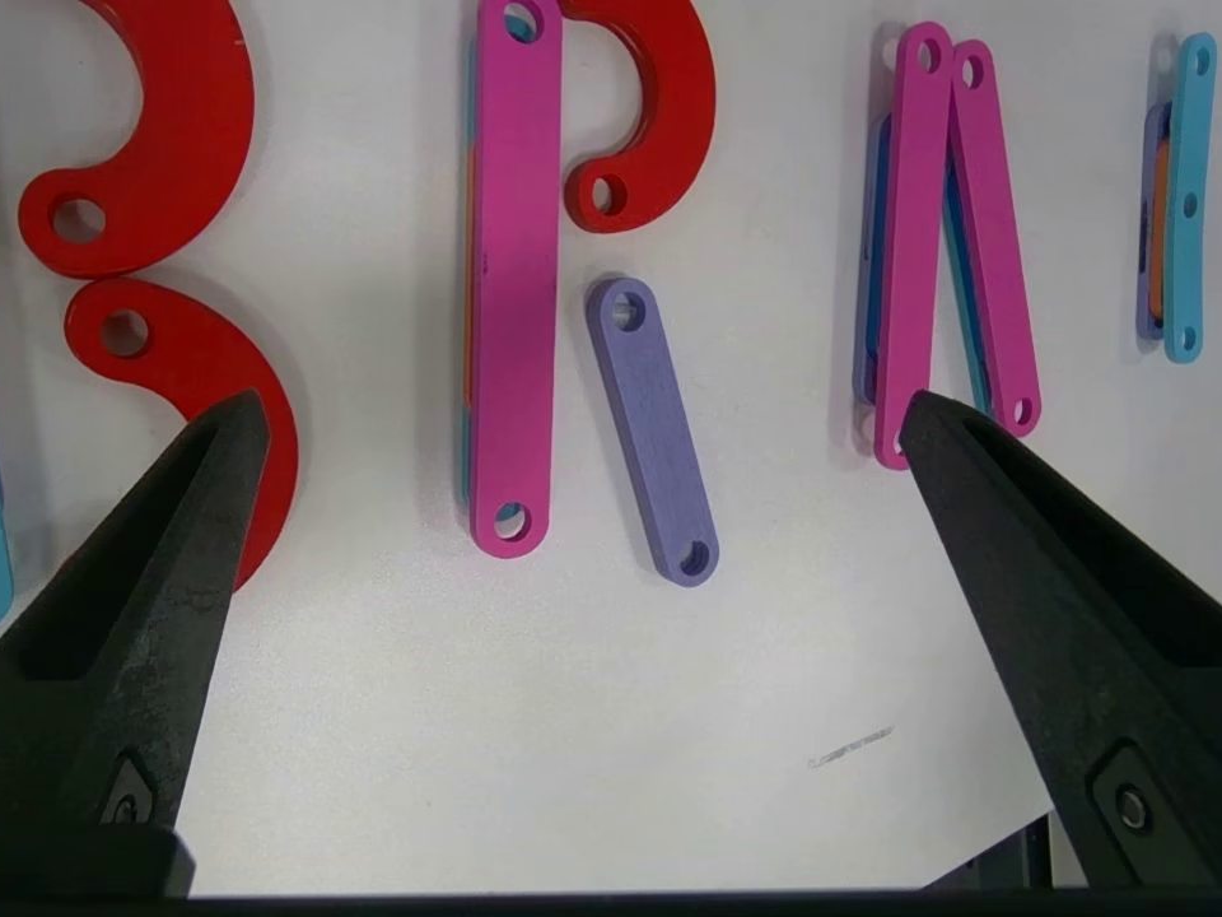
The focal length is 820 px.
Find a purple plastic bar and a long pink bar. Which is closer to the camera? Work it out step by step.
Purple plastic bar: at (621, 310), depth ≈ 21.3 cm
Long pink bar: at (978, 122), depth ≈ 24.9 cm
Comparison: 21.3 < 24.9
Closer to the camera: purple plastic bar
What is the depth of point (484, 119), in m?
0.180
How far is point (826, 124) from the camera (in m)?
0.237
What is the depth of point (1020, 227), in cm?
28.1
